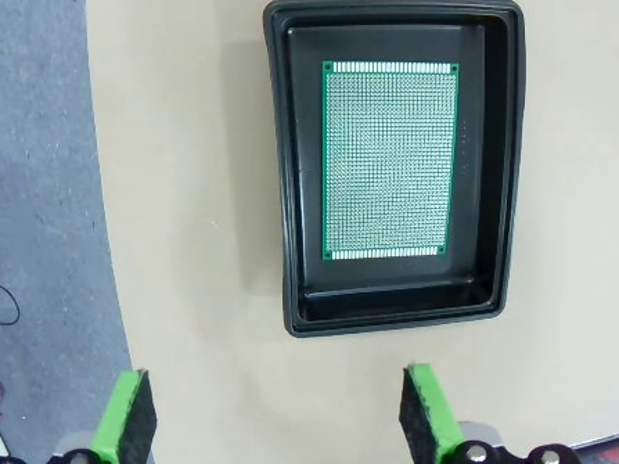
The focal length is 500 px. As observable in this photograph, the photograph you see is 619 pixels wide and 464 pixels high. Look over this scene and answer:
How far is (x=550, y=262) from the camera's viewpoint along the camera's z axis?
12.86 inches

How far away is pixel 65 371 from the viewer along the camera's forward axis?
4.505ft

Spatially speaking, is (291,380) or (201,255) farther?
(291,380)

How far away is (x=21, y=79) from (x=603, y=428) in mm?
1313

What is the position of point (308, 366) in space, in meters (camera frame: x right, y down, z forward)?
(0.000, 0.094, 0.342)

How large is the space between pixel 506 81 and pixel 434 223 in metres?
0.099

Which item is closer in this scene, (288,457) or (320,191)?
(320,191)

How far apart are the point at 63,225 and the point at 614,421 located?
1.251 metres

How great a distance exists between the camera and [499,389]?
36.8cm

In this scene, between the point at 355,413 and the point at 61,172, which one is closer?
the point at 355,413

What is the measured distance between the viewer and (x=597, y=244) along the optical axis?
325 millimetres

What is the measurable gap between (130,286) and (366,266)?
153mm

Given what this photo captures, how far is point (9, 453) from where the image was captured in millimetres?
1503

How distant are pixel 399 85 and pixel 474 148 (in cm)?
6.1

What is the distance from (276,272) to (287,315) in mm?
35

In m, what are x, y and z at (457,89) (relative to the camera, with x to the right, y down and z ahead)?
(0.087, -0.082, 0.273)

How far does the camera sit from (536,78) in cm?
27.7

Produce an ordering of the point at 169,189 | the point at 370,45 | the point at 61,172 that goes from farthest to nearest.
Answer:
the point at 61,172, the point at 169,189, the point at 370,45

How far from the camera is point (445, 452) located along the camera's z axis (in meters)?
0.101

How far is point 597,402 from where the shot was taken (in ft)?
1.282

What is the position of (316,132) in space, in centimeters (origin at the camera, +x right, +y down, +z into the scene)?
(0.4, -5.6, 27.7)

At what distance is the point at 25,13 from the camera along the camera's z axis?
978 mm

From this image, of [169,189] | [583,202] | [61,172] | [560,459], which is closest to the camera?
[560,459]
